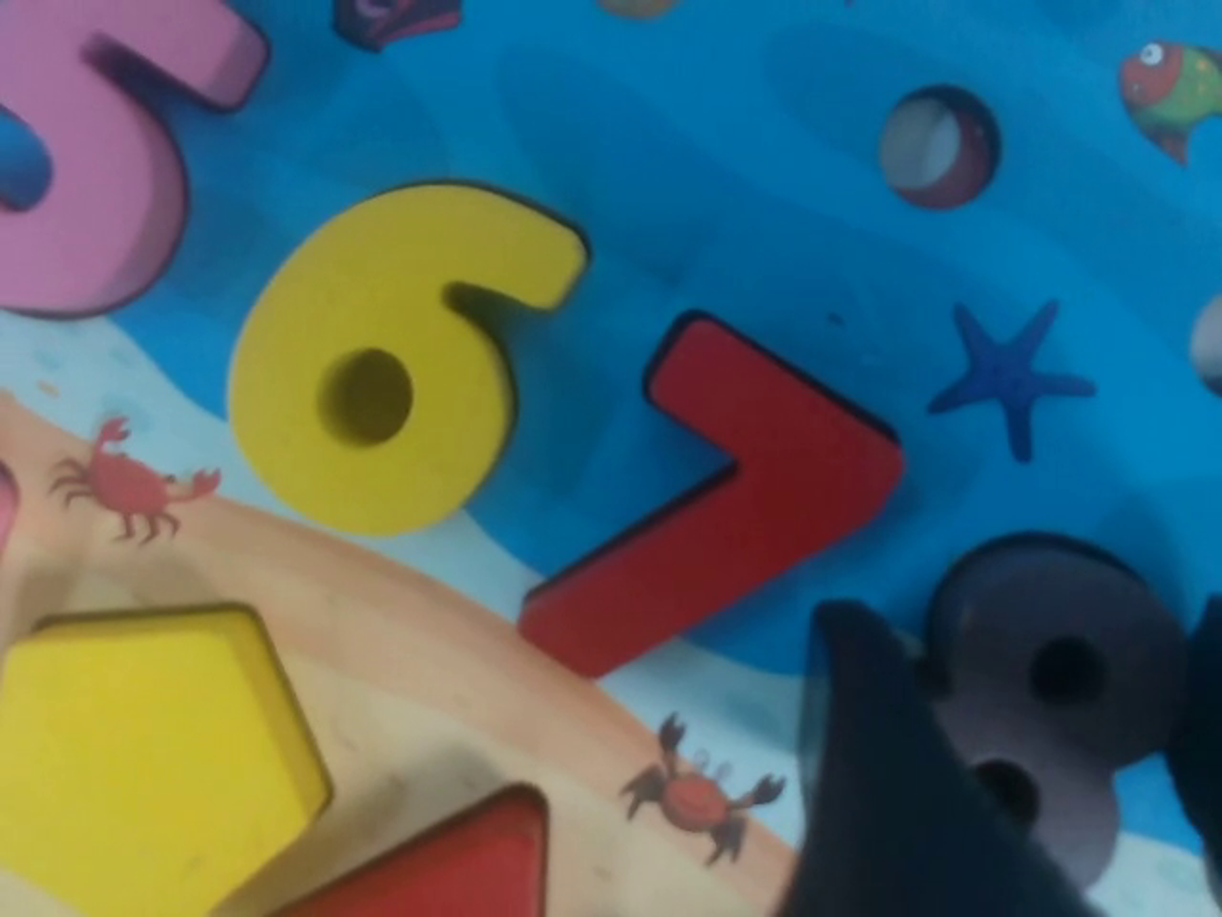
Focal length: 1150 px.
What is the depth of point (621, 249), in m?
0.123
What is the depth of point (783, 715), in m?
0.127
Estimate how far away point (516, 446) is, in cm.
12.6
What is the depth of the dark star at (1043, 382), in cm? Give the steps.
Real size ≈ 1.3 cm
Edges: (970, 363), (1090, 395)
Size in the image = √((1090 - 970)² + (395 - 363)²) = 124 px
Distance = focal length · real size / size in the image = 1150 · 1.3 / 124 = 12.1 cm
